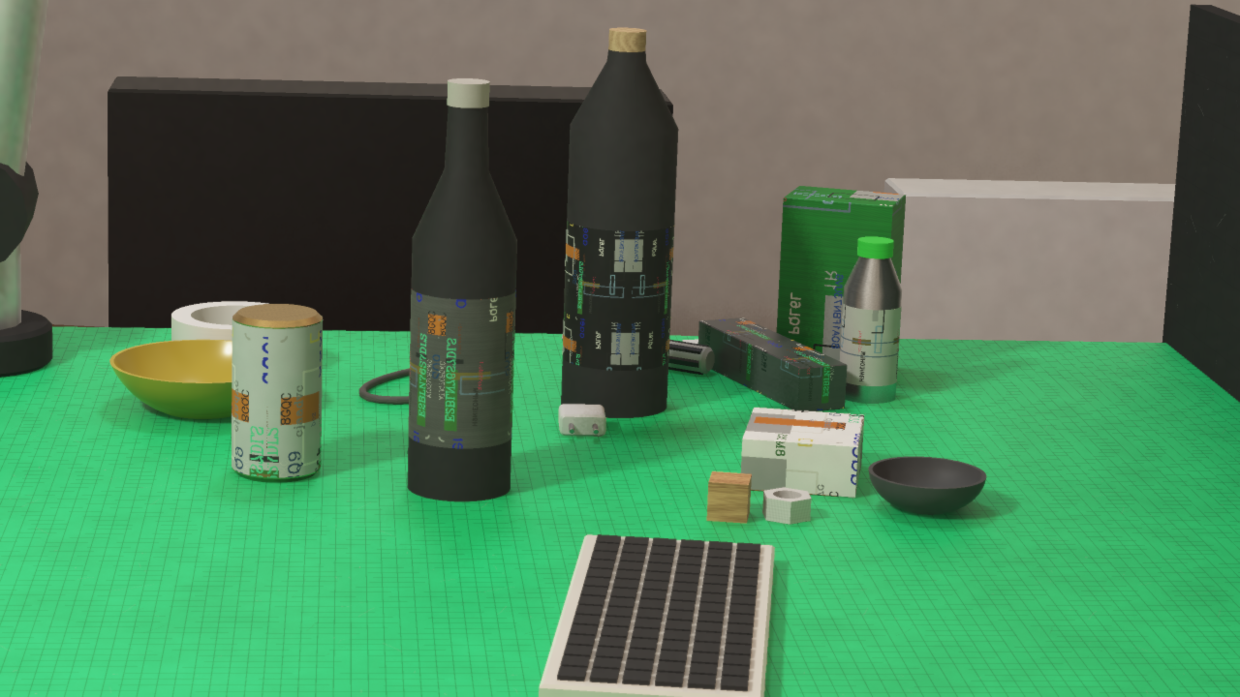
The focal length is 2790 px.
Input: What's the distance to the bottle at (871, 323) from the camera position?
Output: 2.33 m
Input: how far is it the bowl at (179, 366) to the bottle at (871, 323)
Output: 0.57 m
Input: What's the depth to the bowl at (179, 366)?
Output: 2.30 m
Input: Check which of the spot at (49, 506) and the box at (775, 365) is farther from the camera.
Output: the box at (775, 365)
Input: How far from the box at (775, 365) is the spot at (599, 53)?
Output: 2.87 m
